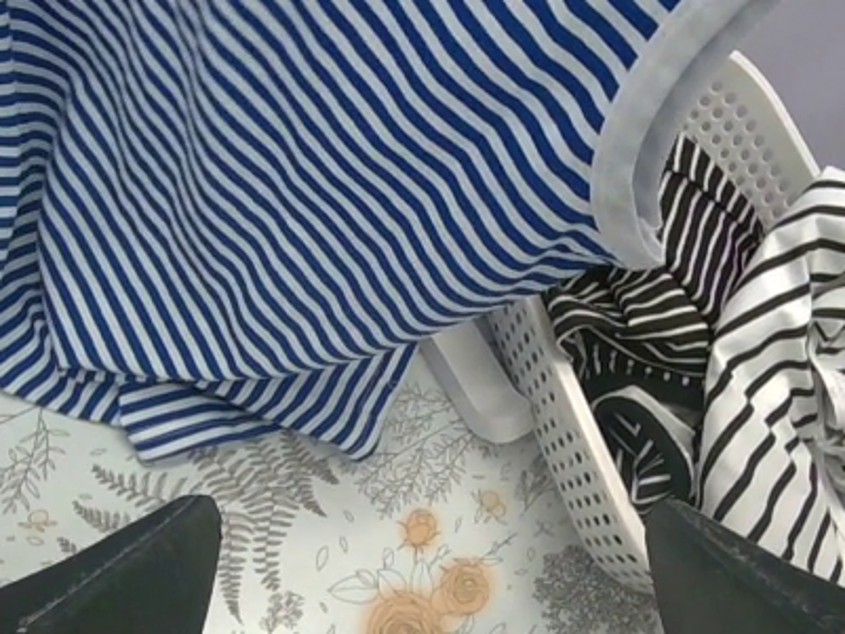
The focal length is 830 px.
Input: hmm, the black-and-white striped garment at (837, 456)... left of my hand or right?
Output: Looks like right.
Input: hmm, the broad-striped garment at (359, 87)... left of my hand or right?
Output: Looks like left.
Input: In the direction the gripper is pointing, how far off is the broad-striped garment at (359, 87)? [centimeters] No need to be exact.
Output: 16 centimeters in the pointing direction.
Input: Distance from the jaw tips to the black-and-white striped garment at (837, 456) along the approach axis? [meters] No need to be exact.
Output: 0.19 meters.
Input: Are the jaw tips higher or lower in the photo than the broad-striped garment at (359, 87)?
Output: The jaw tips are lower in the photo.
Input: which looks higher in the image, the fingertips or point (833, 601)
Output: In the image, the fingertips appear higher than point (833, 601).
